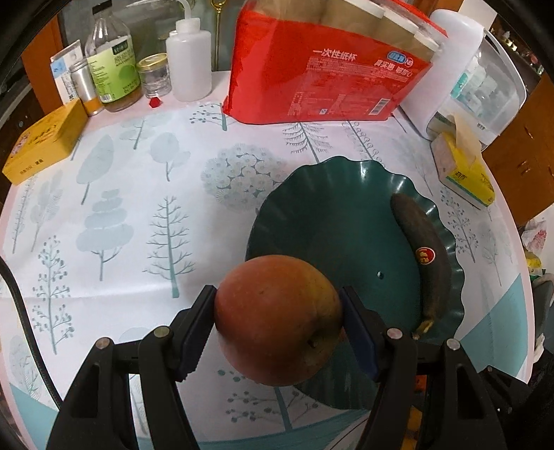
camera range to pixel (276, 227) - 17.7 cm
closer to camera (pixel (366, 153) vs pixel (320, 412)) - pixel (320, 412)
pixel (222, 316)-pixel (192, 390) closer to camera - pixel (222, 316)
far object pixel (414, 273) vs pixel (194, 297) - pixel (414, 273)
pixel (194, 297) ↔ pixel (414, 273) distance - 21.7 cm
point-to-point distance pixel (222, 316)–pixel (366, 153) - 27.2 cm
